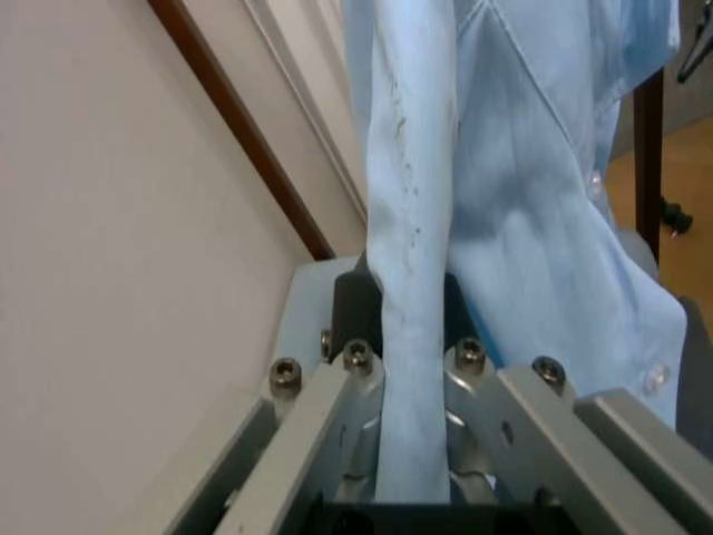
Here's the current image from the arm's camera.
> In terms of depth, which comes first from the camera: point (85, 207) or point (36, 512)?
Point (36, 512)
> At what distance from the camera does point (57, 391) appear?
394mm
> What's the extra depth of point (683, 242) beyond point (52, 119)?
682mm
